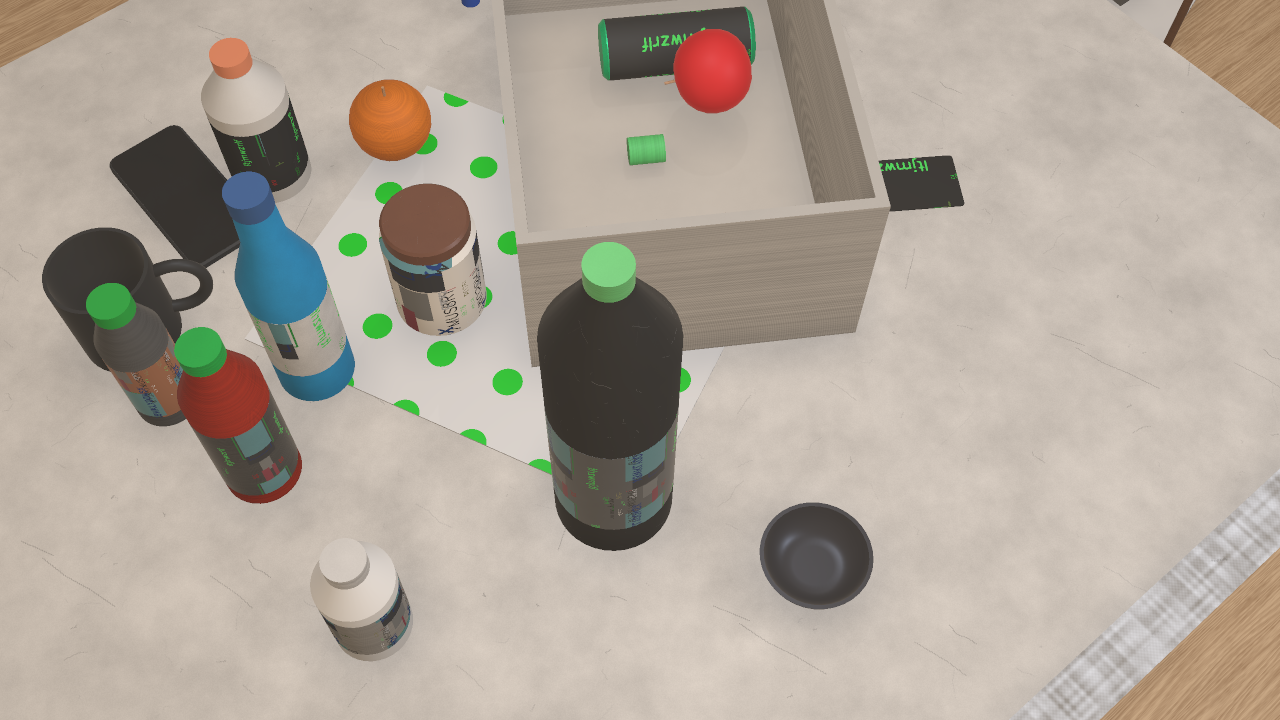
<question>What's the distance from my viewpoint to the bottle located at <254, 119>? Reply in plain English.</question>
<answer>The bottle located at <254, 119> is at a depth of 106.9 cm.</answer>
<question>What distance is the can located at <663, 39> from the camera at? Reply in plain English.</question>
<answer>Judging by eye, the can located at <663, 39> is 118.2 cm from the camera.</answer>
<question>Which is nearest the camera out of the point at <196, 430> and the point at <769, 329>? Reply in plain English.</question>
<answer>Measured from the camera, the closer of the point at <196, 430> and the point at <769, 329> is the point at <196, 430>.</answer>
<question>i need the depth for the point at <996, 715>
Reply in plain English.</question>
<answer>The distance between the camera and the point at <996, 715> comes out to 94.7 cm.</answer>
